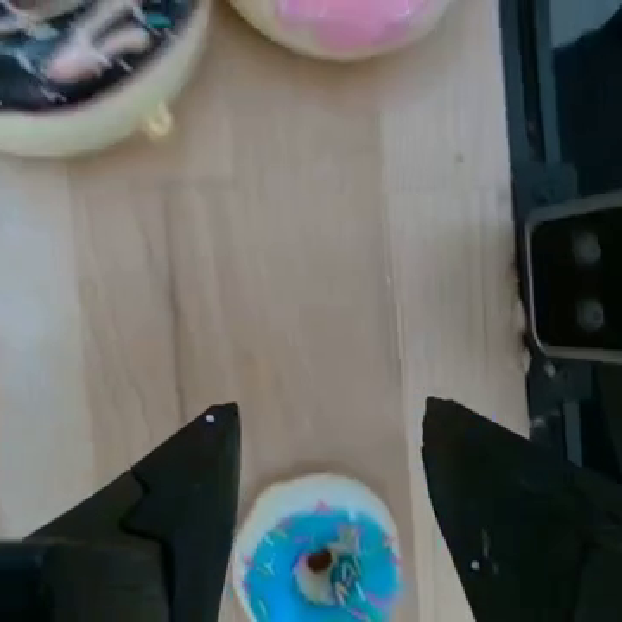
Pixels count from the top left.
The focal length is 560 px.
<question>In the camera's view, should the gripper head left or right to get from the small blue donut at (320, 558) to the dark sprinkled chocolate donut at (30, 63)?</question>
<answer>left</answer>
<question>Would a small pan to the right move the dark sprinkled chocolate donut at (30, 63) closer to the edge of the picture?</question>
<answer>yes</answer>
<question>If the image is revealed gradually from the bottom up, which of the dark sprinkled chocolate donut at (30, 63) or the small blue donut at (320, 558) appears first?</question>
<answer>the small blue donut</answer>
